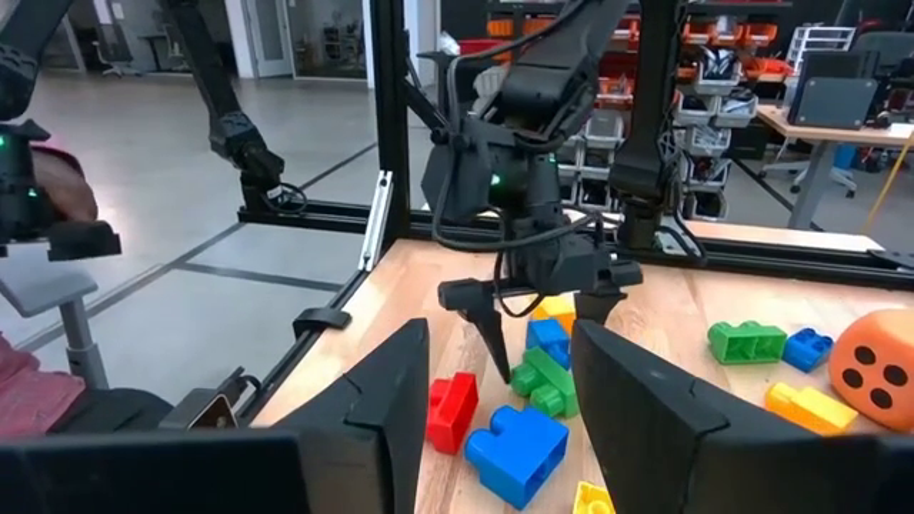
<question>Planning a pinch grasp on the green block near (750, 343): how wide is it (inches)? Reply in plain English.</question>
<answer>The true width of the green block near (750, 343) is 1.7 in.</answer>
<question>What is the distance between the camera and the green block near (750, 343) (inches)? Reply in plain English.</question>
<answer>The distance between the lens and the green block near (750, 343) is 18.2 in.</answer>
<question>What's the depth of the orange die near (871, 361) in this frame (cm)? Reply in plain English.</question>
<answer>The range from the camera to the orange die near (871, 361) is 39.2 cm.</answer>
